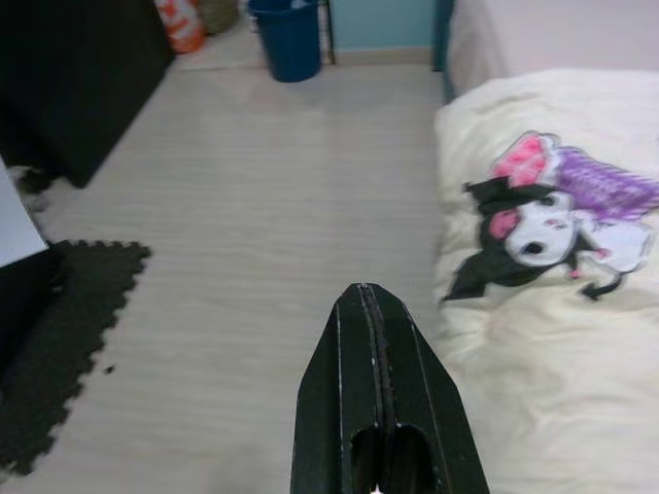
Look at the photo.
**How much distance separates the camera from the surface at (x=528, y=273)? (in inches)**
The depth is 16.4 in.

**Need depth of the surface at (x=489, y=226) from the camera. (in inches)**
It's roughly 18.6 in from the lens.

**Looking at this photo, what's the depth of the surface at (x=628, y=189)? (in inches)**
Approximately 17.0 in.

**ok so the surface at (x=594, y=20) and the surface at (x=385, y=378), which one is further away from the camera in this shot**
I'd go with the surface at (x=594, y=20).

**Estimate depth: the surface at (x=477, y=178). (in inches)**
About 21.0 in from the camera.

**What's the range from the camera to the surface at (x=104, y=333)? (in inches)**
Around 38.0 in.

**Find the distance between the surface at (x=477, y=178) and the surface at (x=489, y=226). (in inches)**
~3.4 in

